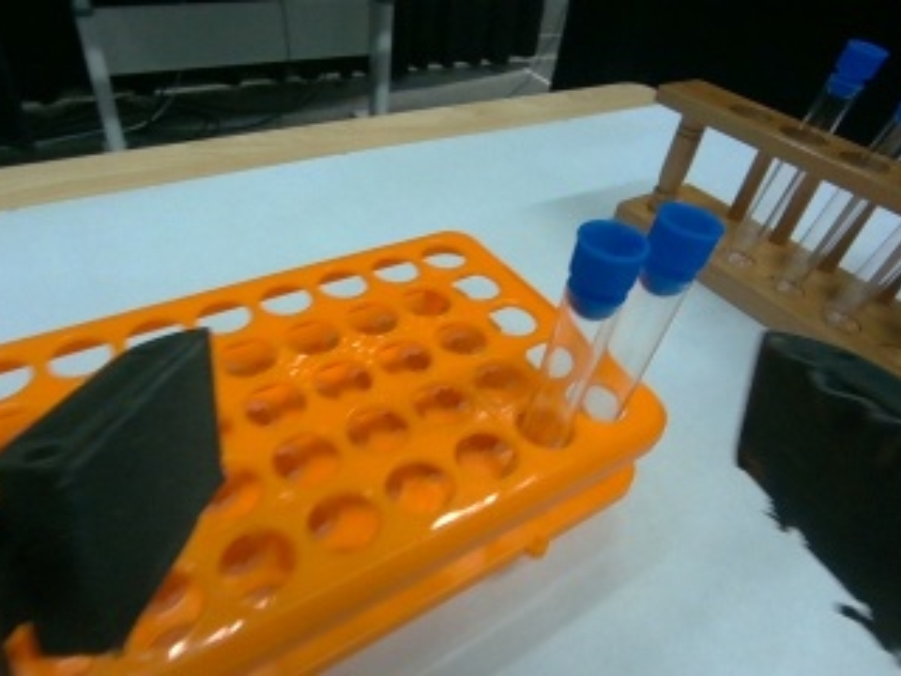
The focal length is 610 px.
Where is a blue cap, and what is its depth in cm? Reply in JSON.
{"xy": [609, 252], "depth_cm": 13.8}
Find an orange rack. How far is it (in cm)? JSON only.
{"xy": [389, 494], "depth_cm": 16.4}
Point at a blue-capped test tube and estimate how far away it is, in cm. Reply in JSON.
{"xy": [860, 63], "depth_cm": 26.2}
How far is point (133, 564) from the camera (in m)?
0.07
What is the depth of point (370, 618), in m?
0.16
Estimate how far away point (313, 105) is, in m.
2.06
